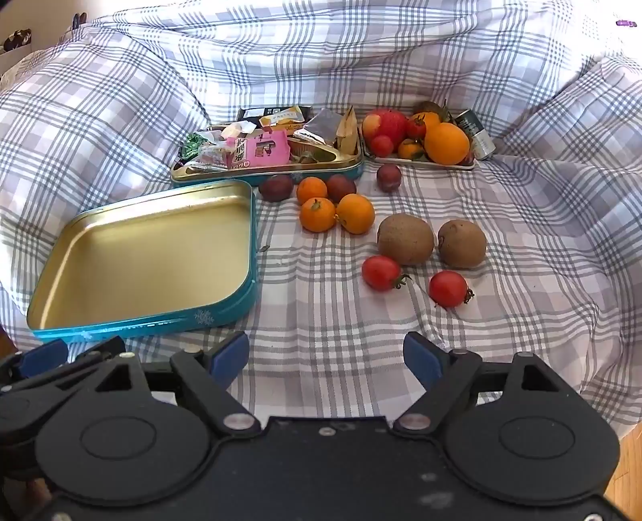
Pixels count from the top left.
The offset in depth of point column 191, row 201 relative to point column 334, row 386 is 15.6 cm.
The offset in depth of point column 307, row 298 relative to point column 438, row 404 is 21.4 cm.
The offset in depth of point column 286, row 263 relative to point column 243, row 352 is 18.8 cm.
A straight line from point column 91, row 315 to point column 307, row 298 would be 25.2 cm long.
Relative to the camera, point column 91, row 315 sits at a depth of 25.6 cm.
The vector from point column 191, row 201 to point column 243, row 352 has a length of 32.1 cm.
Straight-line distance, point column 334, row 386 to point column 438, row 404: 16.9 cm.
